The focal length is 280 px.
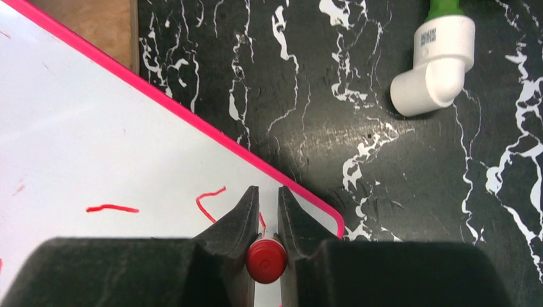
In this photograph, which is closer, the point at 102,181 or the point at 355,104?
the point at 102,181

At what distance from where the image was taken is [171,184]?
0.152 meters

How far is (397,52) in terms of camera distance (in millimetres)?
233

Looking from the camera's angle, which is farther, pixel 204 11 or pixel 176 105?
pixel 204 11

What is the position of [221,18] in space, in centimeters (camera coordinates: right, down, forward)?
(-5.0, -13.8, 27.6)

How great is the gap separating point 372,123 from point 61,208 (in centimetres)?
22.2

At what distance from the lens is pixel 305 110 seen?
0.825ft

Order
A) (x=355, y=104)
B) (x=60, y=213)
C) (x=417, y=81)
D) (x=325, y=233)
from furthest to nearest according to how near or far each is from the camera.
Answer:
(x=355, y=104) > (x=417, y=81) > (x=60, y=213) > (x=325, y=233)

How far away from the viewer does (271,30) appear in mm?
263

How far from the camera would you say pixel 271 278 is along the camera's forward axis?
0.088 metres

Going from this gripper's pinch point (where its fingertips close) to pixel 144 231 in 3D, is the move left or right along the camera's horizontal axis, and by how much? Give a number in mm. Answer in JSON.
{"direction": "left", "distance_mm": 65}

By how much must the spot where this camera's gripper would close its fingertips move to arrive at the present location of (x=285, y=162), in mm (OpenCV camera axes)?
(20, -12, 105)

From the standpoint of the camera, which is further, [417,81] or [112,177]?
[417,81]

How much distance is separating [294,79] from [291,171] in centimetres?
8.4

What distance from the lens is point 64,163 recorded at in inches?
5.15

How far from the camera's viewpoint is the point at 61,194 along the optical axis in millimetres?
135

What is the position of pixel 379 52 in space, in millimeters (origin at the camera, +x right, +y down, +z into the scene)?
(92, -89, 237)

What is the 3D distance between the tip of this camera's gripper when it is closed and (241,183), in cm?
2.0

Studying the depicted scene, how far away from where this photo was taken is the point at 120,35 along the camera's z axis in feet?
0.964

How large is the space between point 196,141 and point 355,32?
0.179 m

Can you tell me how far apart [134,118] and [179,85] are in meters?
0.164

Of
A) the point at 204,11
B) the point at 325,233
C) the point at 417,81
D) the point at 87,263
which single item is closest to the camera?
the point at 87,263

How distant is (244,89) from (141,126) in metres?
0.145

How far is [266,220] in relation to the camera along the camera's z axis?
0.180 meters

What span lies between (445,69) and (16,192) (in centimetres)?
25.2

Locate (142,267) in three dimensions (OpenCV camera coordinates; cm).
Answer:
(-1.5, 1.3, 3.2)

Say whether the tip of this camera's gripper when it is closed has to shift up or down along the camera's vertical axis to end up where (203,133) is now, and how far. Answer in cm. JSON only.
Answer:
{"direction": "up", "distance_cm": 3.0}
